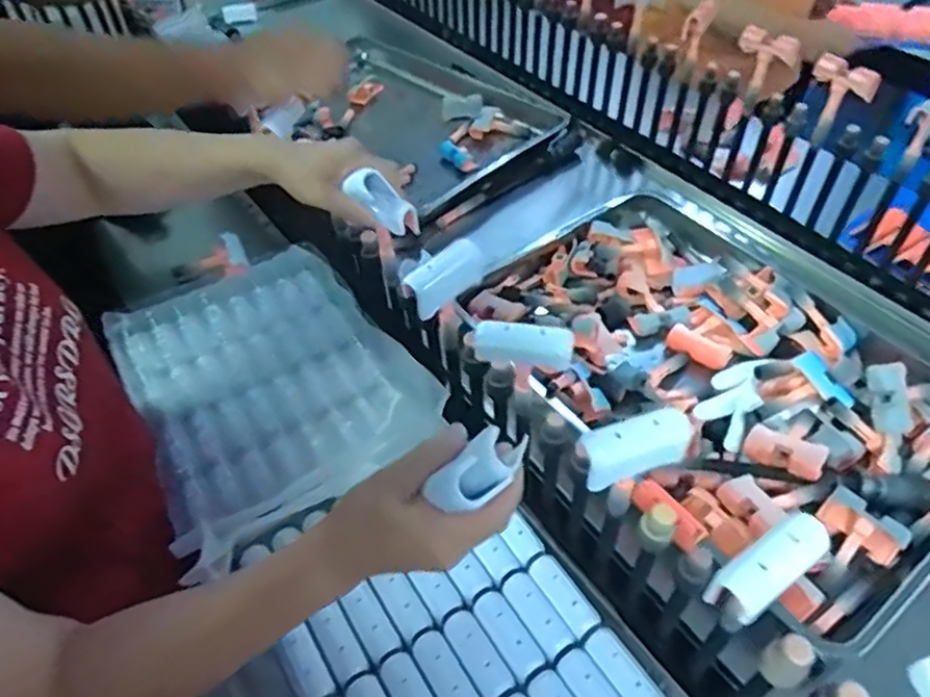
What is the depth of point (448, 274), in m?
0.585
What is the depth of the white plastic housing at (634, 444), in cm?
46.2
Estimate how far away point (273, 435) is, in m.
0.732
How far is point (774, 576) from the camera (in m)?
0.387
